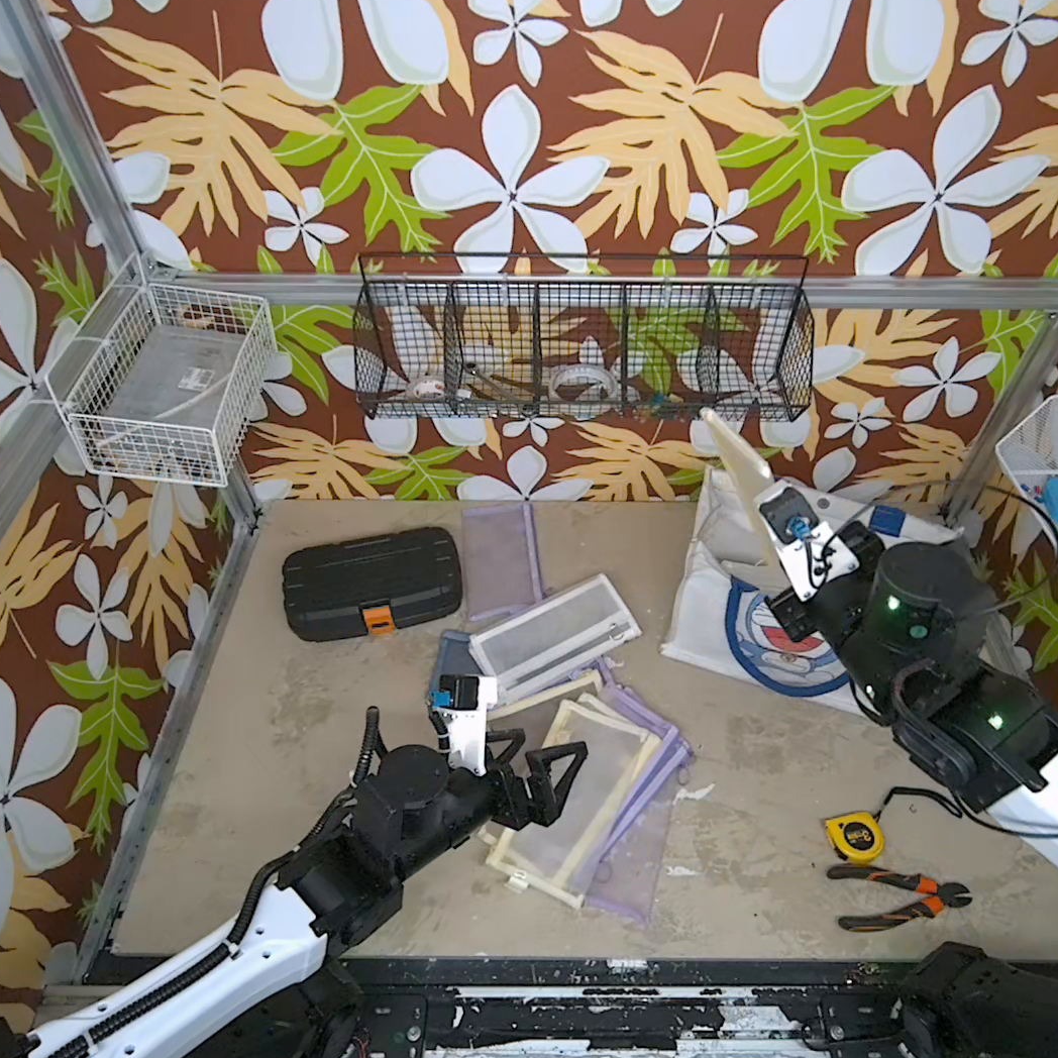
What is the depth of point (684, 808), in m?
0.913
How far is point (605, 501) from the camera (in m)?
1.261
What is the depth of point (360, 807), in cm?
57.6
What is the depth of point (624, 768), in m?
0.908
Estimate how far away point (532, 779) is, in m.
0.665
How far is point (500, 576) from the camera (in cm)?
114.4
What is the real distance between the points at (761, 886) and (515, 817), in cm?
36.2
